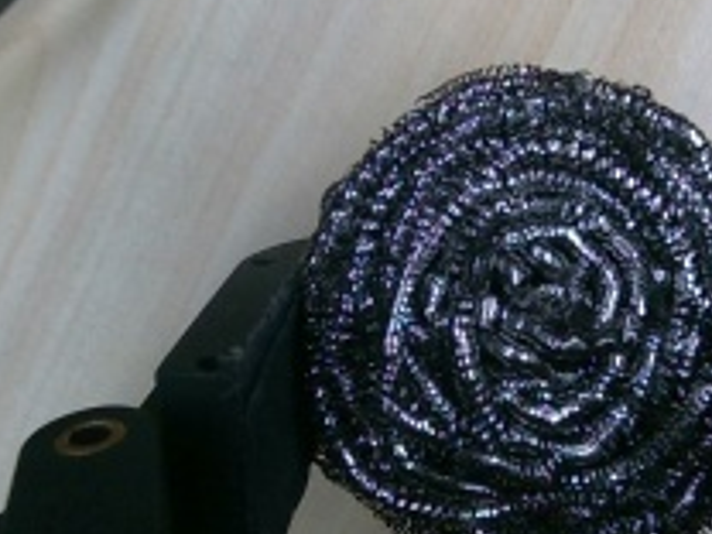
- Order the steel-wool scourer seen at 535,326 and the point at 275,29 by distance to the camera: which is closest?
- The nearer one is the steel-wool scourer seen at 535,326.
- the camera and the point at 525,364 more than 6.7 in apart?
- no
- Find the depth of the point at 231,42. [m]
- 0.143 m, roughly.
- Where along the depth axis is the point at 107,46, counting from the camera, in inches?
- The point at 107,46 sits about 5.7 in away.
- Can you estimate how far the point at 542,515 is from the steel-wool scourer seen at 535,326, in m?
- I get 0.020 m.
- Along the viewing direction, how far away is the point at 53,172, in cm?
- The camera is 14.6 cm from the point at 53,172.
